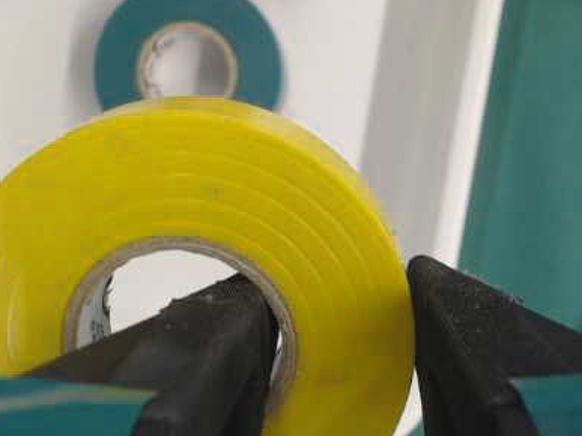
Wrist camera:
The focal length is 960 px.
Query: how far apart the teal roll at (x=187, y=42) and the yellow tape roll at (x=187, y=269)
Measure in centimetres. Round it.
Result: 9 centimetres
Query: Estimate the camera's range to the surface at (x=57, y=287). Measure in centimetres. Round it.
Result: 16 centimetres
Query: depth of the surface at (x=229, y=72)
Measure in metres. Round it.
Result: 0.36 metres
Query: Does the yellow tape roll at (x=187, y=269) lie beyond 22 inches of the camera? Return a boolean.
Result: false
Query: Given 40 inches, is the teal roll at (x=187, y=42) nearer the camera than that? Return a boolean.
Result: true
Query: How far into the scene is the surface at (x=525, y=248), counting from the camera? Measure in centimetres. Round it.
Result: 38 centimetres
